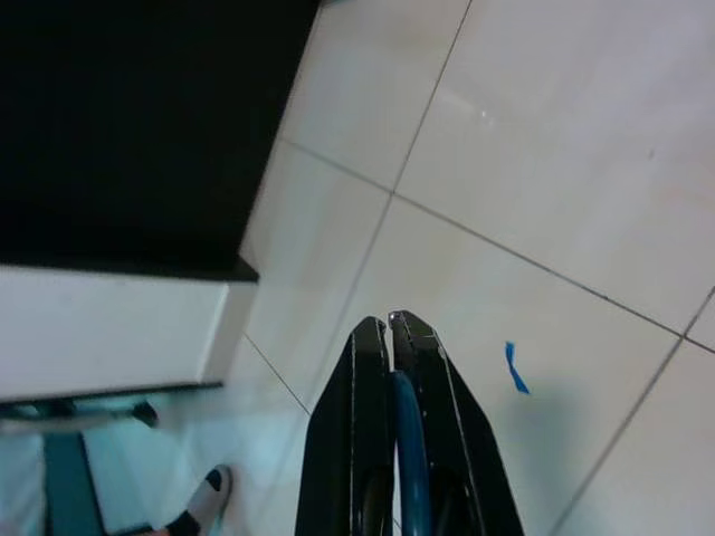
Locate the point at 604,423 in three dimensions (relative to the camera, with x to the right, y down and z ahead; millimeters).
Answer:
(333, 213, 612)

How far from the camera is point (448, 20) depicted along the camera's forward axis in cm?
85.5

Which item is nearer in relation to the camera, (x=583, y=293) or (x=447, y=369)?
(x=447, y=369)

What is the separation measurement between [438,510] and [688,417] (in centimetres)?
65.7

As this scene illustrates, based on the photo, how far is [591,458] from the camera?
0.62 meters

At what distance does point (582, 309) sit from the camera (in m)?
0.65

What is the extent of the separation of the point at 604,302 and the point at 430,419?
648mm

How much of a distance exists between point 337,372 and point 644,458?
66.3cm

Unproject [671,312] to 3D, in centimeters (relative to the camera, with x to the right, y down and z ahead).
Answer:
(40.1, 5.8, 57.8)

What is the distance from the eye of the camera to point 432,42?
87.1 centimetres

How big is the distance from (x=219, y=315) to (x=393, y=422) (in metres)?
1.26

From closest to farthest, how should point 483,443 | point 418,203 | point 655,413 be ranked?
point 483,443 → point 655,413 → point 418,203

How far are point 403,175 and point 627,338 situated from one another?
473 mm

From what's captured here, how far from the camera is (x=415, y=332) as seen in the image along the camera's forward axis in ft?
0.32

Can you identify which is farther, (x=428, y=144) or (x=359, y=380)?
(x=428, y=144)

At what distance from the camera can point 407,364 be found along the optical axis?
0.284 feet

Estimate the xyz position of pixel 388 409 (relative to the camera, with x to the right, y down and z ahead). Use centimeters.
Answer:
(0.5, 2.4, 7.6)

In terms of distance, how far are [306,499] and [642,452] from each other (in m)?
0.68

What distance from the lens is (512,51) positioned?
0.78m

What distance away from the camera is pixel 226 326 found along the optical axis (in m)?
1.26

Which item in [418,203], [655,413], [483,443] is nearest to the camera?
[483,443]

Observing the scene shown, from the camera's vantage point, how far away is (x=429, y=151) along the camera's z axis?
852 millimetres
